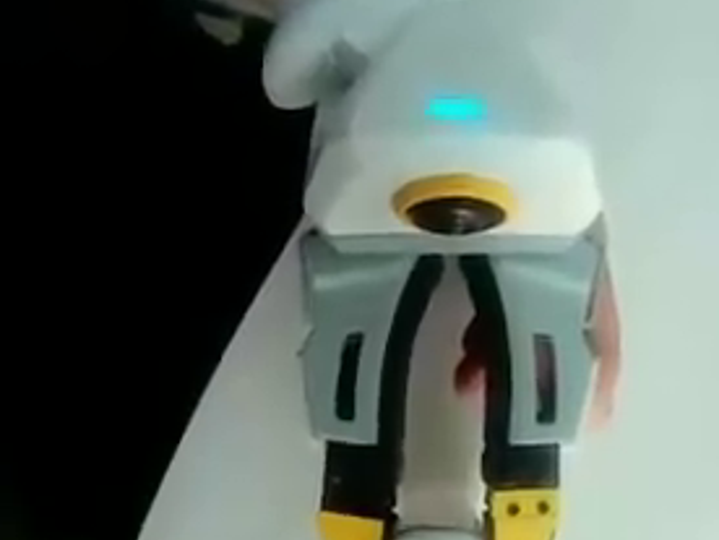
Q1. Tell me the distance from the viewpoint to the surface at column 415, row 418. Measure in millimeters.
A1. 221 millimeters

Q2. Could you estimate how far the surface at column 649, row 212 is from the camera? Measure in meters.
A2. 0.232 meters

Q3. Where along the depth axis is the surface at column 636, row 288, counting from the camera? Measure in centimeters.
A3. 22.6 centimeters

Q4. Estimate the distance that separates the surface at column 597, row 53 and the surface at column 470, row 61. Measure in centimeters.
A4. 19.1 centimeters

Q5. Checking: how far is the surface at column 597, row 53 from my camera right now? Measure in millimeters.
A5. 253 millimeters

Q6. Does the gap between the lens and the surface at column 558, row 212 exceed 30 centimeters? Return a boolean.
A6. false

